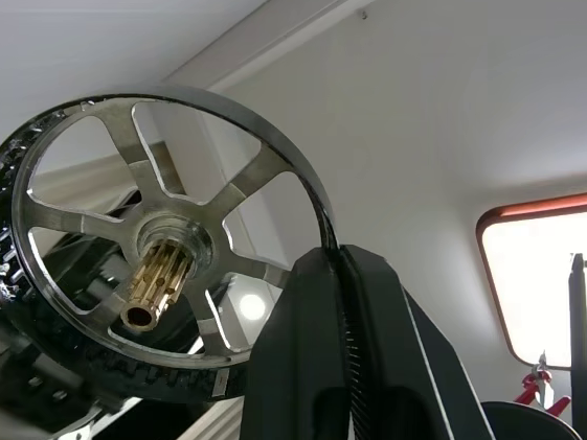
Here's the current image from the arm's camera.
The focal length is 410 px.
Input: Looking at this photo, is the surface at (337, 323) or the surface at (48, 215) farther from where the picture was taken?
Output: the surface at (48, 215)
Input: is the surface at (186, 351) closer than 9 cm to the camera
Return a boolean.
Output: false
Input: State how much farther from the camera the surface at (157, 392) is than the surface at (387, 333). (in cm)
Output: 6.5 cm
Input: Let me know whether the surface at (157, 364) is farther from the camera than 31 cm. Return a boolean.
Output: false
